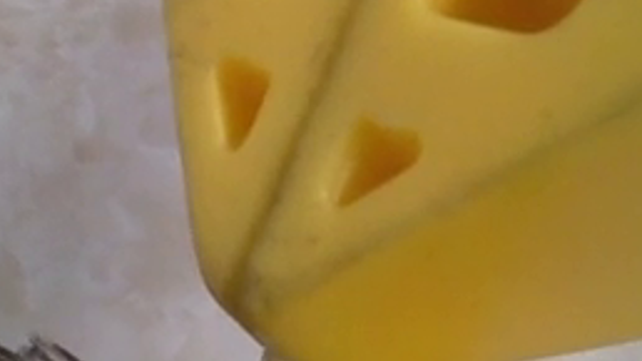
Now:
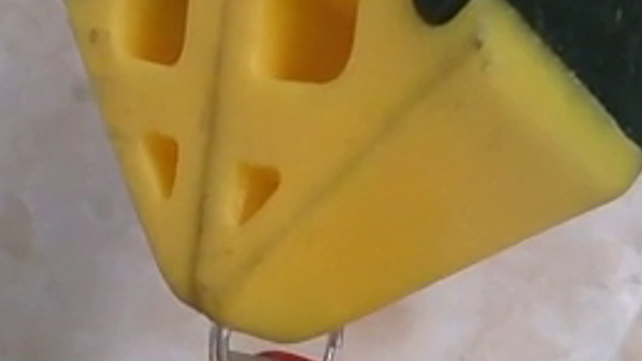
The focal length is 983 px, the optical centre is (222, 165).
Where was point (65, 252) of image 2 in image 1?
[57, 312]
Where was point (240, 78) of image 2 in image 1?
moved
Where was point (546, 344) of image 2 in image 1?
out of view
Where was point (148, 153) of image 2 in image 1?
moved
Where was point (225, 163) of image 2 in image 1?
moved
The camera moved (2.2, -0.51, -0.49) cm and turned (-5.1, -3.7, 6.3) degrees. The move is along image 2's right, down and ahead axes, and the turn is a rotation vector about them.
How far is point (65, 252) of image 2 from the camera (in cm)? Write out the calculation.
Match in image 1: (57, 312)
Lens distortion: small
With the camera's turn undone = (57, 312) rotated by (5.1, 3.7, -6.3) degrees = (135, 236)
Disparity in x = 135 − 65 = 70 px
Pixels from centre = 135 − 222 = -87 px
Depth = (focal length × move right − pixels from centre × move ahead) / disparity = (983 × 2.2 − (-87) × (-0.49)) / 70 = (2162.6 − 42.63) / 70 = 2119.97 / 70 = 30.3 cm
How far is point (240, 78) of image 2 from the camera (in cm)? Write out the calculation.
Match in image 1: it moved, so can't triangulate
Estimated depth ≈ 8.3 cm
